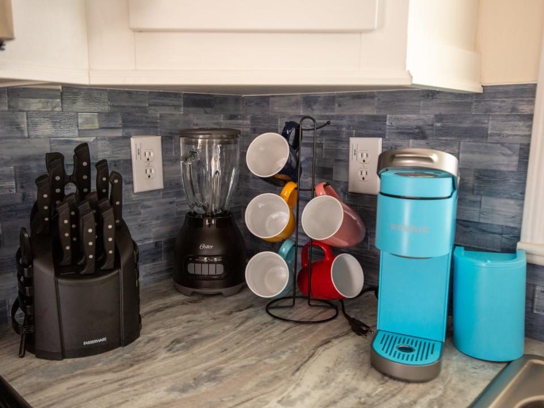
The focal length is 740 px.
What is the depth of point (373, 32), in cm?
102.7
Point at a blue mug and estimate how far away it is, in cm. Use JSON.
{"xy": [275, 156], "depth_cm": 129.1}
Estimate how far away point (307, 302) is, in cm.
131.1
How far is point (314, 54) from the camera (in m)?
1.05
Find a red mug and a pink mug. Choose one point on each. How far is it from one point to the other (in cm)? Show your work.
Red mug: pixel (331, 275), depth ≈ 126.0 cm
Pink mug: pixel (331, 219), depth ≈ 125.0 cm
Gap in the image plane ≈ 9.5 cm
Depth gap = 126.0 − 125.0 = 1.0 cm
Total distance = √(gap in the image plane² + depth gap²) = √(9.5² + 1.0²) = 9.6 cm
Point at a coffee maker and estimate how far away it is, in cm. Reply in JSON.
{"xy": [415, 260], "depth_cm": 112.0}
